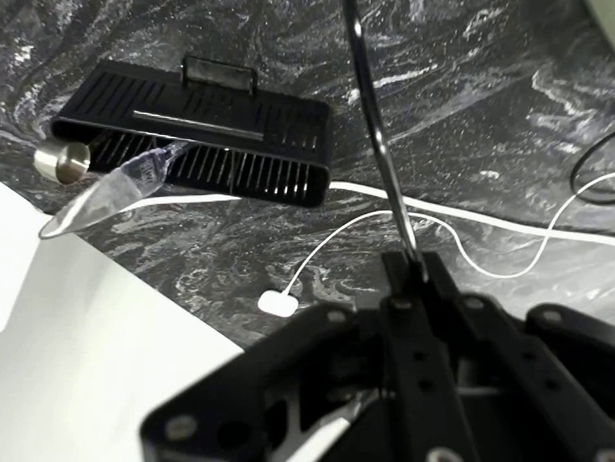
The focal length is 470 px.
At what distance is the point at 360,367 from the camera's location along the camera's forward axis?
123 millimetres

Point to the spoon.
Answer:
[380, 144]

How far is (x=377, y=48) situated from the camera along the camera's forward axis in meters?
0.479

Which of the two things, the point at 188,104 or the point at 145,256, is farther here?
the point at 145,256

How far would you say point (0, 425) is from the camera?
1038mm

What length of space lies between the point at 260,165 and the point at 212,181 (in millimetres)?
58

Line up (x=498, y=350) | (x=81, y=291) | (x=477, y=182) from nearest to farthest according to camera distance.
(x=498, y=350) < (x=477, y=182) < (x=81, y=291)

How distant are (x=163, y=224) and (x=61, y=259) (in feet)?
2.902

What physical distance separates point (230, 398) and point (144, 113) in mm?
407

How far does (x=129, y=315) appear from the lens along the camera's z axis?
1.050 m

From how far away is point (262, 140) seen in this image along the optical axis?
45.3 centimetres

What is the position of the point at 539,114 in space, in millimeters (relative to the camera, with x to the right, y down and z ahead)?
(262, -132, 524)

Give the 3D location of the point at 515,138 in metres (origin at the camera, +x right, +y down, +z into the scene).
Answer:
(0.245, -0.109, 0.547)

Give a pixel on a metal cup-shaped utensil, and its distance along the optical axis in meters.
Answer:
[61, 160], 0.439 meters

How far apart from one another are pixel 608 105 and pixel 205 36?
1.453 feet

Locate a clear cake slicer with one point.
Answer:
[118, 189]

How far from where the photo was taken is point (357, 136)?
0.556m

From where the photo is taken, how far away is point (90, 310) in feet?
3.772

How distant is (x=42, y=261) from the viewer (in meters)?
1.455

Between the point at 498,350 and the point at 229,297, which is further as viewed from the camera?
the point at 229,297
